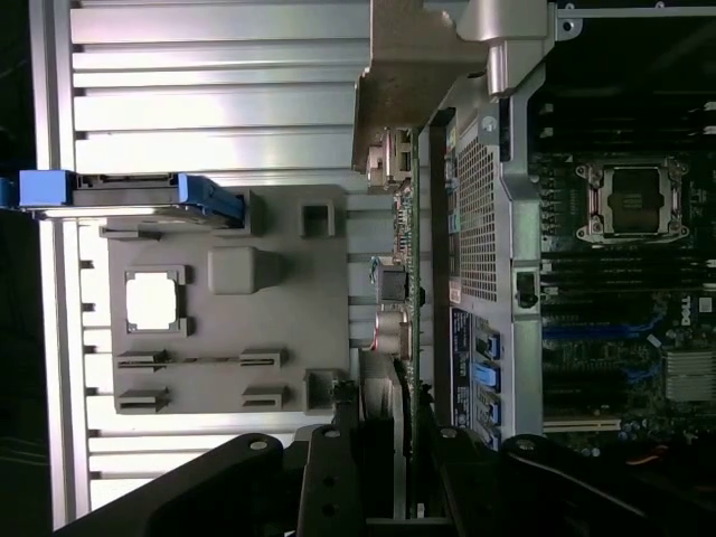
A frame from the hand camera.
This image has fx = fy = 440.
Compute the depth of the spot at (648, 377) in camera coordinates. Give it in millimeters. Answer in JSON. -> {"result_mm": 393}
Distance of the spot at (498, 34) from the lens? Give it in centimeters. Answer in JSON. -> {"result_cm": 23.9}
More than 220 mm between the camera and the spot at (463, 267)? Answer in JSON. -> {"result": true}
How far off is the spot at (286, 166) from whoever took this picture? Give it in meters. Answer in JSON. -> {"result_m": 0.406}
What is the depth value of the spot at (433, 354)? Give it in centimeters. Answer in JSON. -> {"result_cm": 39.6}
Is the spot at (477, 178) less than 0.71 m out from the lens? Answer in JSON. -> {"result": true}
